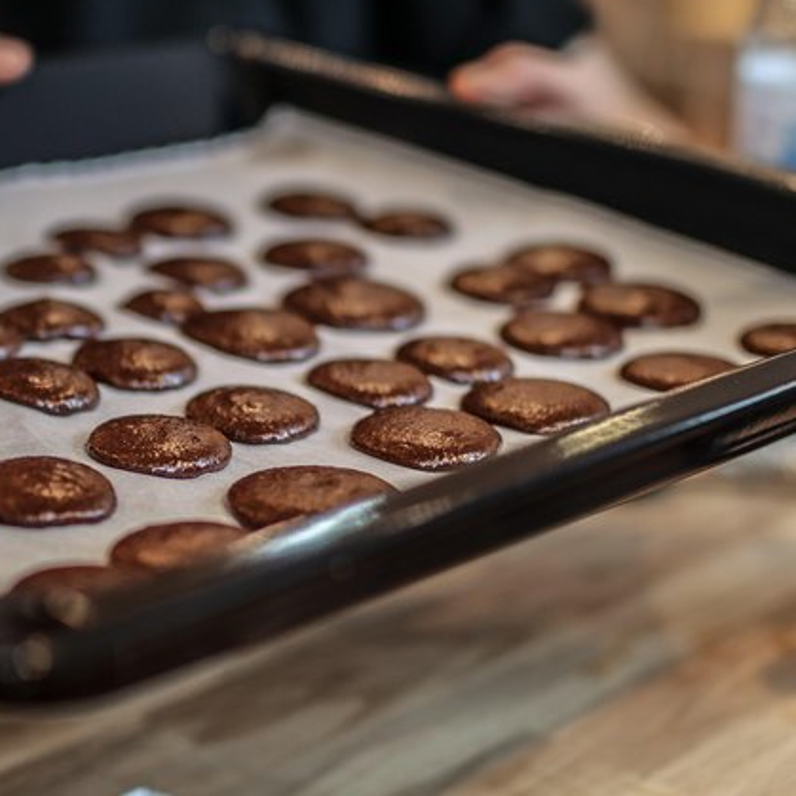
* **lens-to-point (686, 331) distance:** 80.8 centimeters.
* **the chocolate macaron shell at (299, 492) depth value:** 68.1 centimeters.
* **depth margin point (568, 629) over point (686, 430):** 15.9 centimeters.
